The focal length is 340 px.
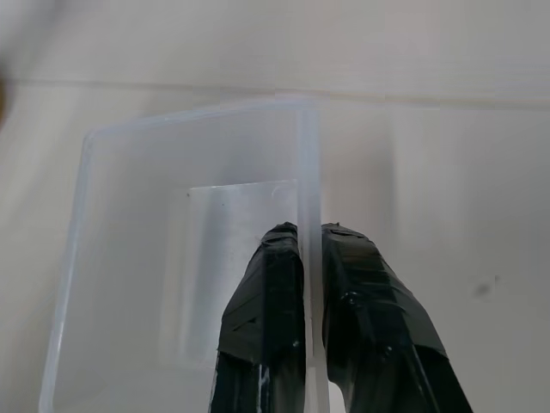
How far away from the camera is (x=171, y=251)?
159 millimetres

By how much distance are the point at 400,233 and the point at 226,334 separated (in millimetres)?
118

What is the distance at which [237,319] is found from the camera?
0.063m

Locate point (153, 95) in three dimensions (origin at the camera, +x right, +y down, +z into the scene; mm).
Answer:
(-80, -76, 230)

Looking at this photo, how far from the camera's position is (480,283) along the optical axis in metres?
0.140

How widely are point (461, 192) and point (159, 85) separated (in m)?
0.201

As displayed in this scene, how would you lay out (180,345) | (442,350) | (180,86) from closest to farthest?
1. (442,350)
2. (180,345)
3. (180,86)

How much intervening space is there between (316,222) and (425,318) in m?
0.038

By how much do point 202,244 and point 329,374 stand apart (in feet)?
0.324

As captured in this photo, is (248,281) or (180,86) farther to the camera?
(180,86)

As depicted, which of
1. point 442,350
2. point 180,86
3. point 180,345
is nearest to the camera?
point 442,350

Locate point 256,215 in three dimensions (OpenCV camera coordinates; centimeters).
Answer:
(-0.6, 0.4, 15.0)

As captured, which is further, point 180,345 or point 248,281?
point 180,345

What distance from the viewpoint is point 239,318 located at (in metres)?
0.063

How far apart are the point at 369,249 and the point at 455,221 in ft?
0.342

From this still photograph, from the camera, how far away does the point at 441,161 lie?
0.170 m

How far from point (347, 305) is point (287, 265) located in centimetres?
1.5

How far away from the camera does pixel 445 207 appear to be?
16.0cm

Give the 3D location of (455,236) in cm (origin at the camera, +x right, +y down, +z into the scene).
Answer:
(8.4, 1.4, 15.3)

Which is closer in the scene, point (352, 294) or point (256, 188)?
point (352, 294)

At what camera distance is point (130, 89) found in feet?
0.789

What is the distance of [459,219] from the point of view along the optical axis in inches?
6.15

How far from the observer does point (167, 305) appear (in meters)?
0.154
